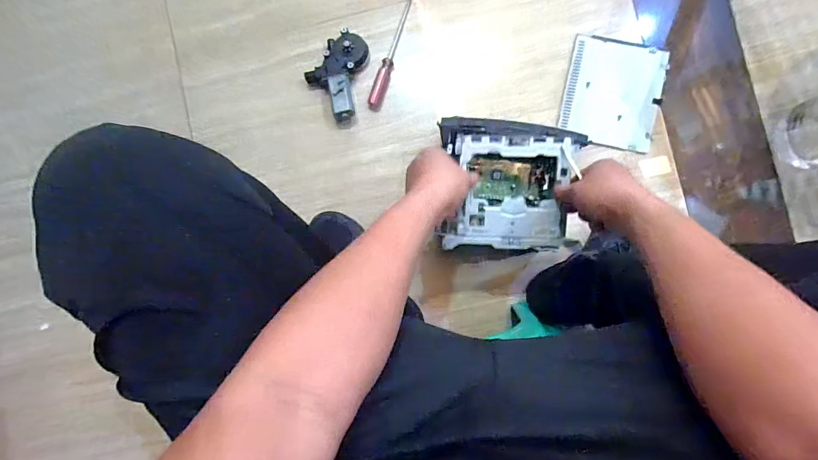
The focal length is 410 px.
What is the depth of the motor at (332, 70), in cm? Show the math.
Opposite edges: (357, 34), (336, 122)
Actual size ≈ 15.8 cm
Size in the image = √((357 - 336)² + (122 - 34)²) = 90 px
Depth = focal length × actual size / size in the image = 410 × 15.8 / 90 = 72.0 cm
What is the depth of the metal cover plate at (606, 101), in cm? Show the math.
Opposite edges: (624, 41), (600, 146)
Actual size ≈ 18.6 cm
Size in the image = √((624 - 600)² + (146 - 41)²) = 108 px
Depth = focal length × actual size / size in the image = 410 × 18.6 / 108 = 70.6 cm
